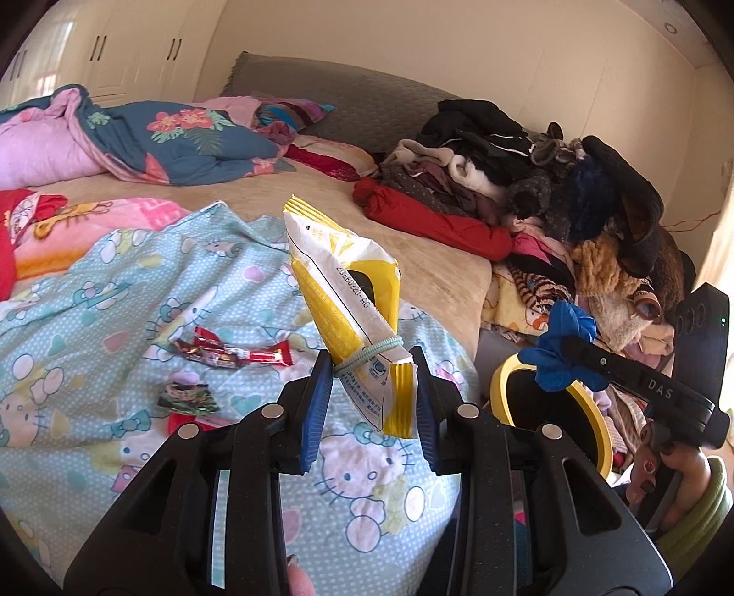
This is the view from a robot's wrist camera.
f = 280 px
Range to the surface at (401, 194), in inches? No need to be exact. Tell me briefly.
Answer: 32 in from the camera.
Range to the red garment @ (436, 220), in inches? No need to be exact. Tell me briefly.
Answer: 32 in from the camera.
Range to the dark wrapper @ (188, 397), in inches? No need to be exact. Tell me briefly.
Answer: 8 in from the camera.
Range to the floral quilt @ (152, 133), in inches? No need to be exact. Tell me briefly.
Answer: 21 in from the camera.
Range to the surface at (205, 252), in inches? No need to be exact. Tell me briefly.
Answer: 14 in from the camera.
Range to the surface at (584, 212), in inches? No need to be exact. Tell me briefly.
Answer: 27 in from the camera.
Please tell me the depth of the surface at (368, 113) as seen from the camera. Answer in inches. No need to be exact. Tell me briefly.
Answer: About 52 in from the camera.
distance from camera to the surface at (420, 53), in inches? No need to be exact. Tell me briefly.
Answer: I'd estimate 49 in.
